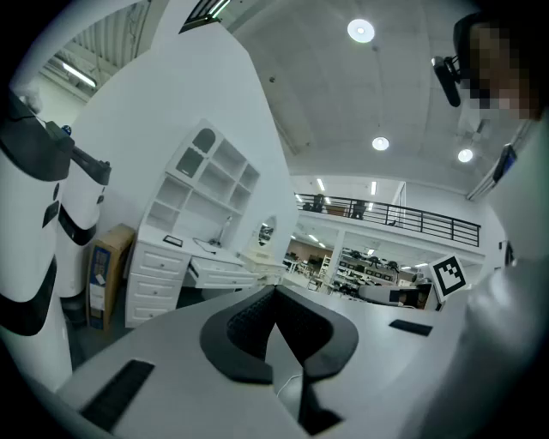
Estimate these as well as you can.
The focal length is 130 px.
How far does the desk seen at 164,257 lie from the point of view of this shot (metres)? 0.7 meters.
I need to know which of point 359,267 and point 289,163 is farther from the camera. Point 289,163.
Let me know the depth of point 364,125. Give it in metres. 3.4 meters.
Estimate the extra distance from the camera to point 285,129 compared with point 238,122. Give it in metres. 3.4 meters.
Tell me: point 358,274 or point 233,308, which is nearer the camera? Point 233,308.
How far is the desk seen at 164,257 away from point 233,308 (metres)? 1.0 meters.
